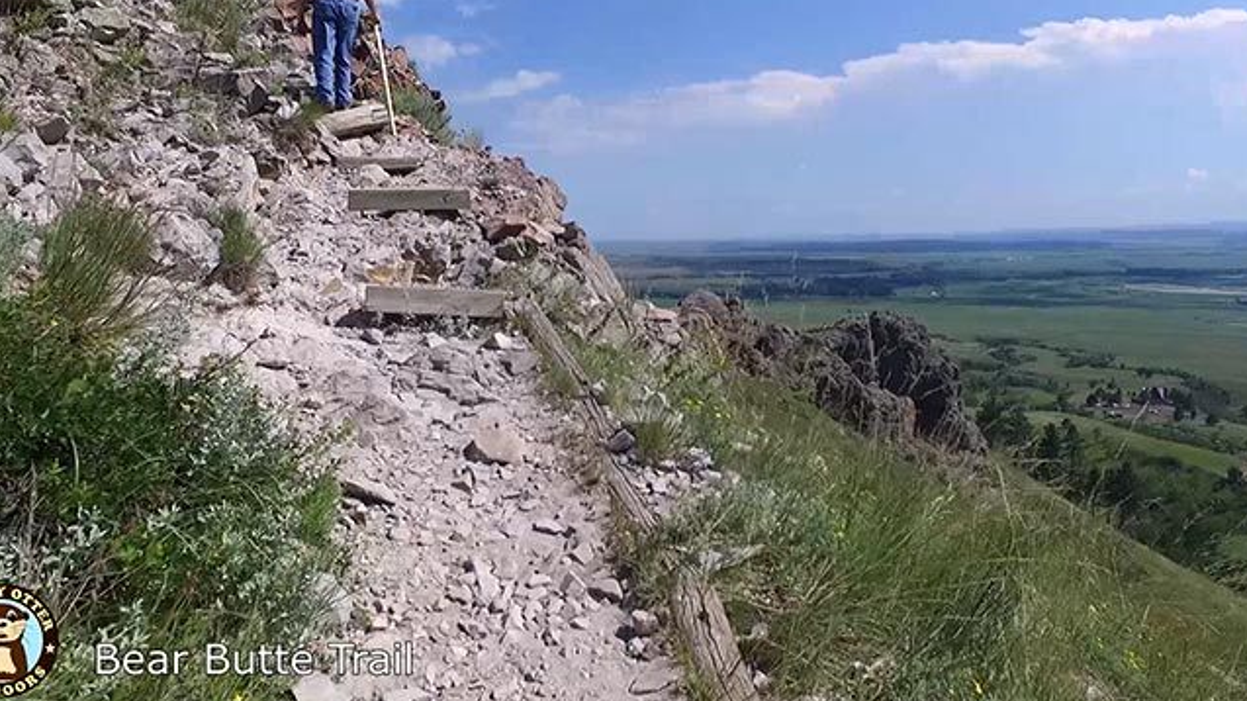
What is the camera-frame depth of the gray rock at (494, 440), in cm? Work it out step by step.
Edges: (463, 449), (525, 449)
Physical size parallel to the image plane ~ 34.2 cm
Size in the image = 525 - 463 = 62 px
Focal length ~ 920 px
Distance from the camera = focal length * physical size / size in the image = 920 * 34.2 / 62 = 507.5 cm
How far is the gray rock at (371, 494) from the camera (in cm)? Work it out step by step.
Edges: (340, 487), (395, 497)
Physical size parallel to the image plane ~ 26.4 cm
Size in the image = sqrt((395 - 340)**2 + (497 - 487)**2) = 56 px
Distance from the camera = focal length * physical size / size in the image = 920 * 26.4 / 56 = 433.7 cm
